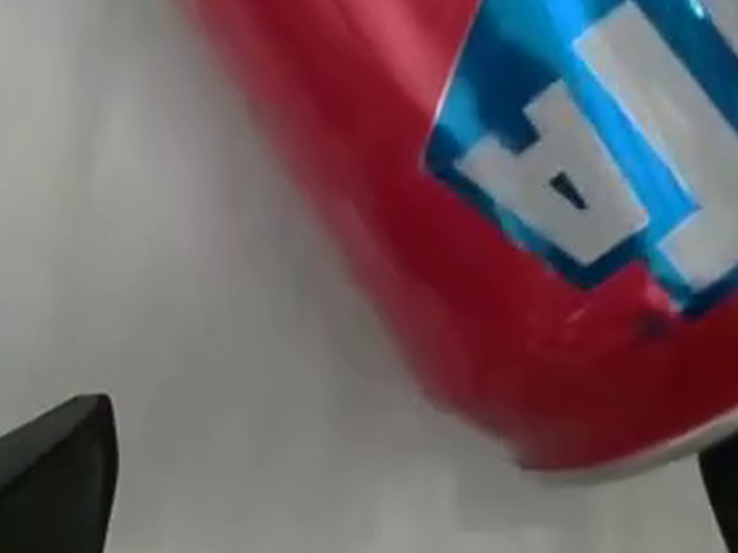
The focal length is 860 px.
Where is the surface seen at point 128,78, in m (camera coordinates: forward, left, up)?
(0.146, 0.041, 0.034)

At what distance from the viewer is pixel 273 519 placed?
14.7 centimetres

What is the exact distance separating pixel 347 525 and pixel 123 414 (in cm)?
4.3

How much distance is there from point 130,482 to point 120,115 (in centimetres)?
6.3

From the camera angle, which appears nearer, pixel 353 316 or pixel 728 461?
pixel 728 461

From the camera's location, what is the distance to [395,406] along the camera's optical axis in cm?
15.0

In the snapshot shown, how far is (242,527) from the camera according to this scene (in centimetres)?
14.6

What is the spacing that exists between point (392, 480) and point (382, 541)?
0.036 feet

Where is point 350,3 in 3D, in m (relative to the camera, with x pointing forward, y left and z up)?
(0.083, 0.002, 0.026)

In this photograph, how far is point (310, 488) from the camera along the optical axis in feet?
0.485

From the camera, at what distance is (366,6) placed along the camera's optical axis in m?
0.083

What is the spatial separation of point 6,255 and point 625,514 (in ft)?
0.387

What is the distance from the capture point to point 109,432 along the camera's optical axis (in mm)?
103

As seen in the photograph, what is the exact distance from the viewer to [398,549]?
0.491 feet

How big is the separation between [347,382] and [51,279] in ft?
0.176

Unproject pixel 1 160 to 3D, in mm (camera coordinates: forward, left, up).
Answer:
(143, 62, 20)

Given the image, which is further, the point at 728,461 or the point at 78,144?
the point at 78,144

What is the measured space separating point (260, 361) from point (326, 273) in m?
0.019

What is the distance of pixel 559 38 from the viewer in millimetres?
80

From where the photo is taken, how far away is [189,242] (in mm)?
147
